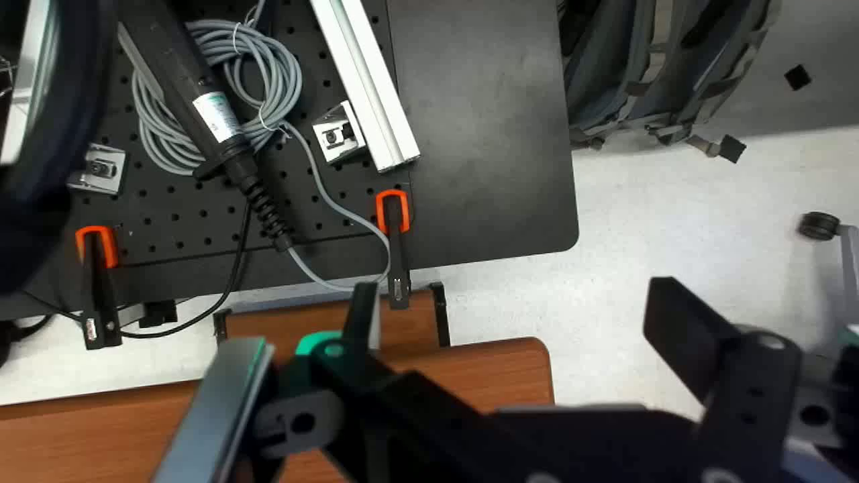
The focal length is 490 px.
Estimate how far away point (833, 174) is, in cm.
122.2
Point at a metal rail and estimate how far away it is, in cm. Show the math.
Location: (369, 86)
Opposite edges: (344, 87), (388, 70)
Apparent size = √((388 - 344)² + (87 - 70)²) = 47 px
True size ≈ 4.1 cm
Distance from the camera = focal length · true size / apparent size = 490 · 4.1 / 47 = 42.7 cm
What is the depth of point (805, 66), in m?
1.204
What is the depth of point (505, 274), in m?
1.245
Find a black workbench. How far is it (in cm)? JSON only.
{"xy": [484, 121], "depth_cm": 46.8}
